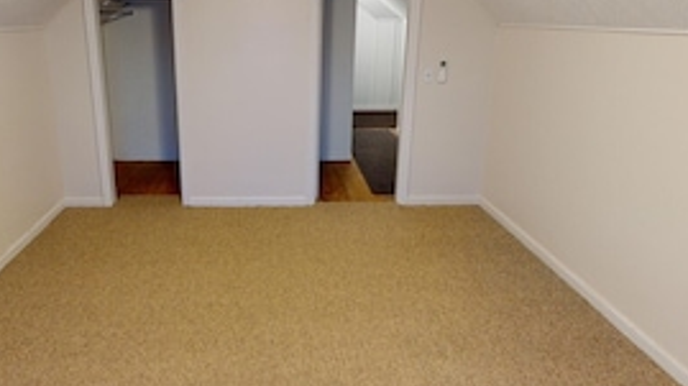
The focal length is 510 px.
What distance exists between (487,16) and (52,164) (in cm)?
329

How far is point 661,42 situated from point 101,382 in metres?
2.75

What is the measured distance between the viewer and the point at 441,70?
3.69 metres

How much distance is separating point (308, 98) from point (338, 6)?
4.09ft

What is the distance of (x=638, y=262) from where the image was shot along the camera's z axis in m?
2.61

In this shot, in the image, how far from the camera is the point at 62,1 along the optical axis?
300 centimetres

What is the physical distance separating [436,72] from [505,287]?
1.53 meters

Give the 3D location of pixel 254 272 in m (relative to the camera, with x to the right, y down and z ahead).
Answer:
(-0.56, 0.42, 2.98)

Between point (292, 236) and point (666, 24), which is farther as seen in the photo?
point (292, 236)

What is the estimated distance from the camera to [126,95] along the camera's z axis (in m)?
4.56

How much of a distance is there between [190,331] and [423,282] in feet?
4.21

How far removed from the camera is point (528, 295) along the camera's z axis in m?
2.97

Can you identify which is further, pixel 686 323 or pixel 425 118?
pixel 425 118

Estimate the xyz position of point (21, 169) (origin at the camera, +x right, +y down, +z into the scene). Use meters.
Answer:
(-2.09, -0.16, 2.97)

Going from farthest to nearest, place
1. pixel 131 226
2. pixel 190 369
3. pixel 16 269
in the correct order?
pixel 131 226 > pixel 16 269 > pixel 190 369

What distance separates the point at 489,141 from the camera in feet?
12.8

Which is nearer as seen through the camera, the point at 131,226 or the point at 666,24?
the point at 666,24

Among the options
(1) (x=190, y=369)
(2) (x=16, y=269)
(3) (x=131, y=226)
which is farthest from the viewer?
(3) (x=131, y=226)

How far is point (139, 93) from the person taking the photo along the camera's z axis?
15.0 ft

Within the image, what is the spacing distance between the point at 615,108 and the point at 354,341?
1.68 metres

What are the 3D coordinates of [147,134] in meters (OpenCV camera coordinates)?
(-2.00, -0.62, 4.72)

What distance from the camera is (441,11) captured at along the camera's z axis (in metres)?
3.52

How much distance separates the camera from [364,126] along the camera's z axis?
21.2ft
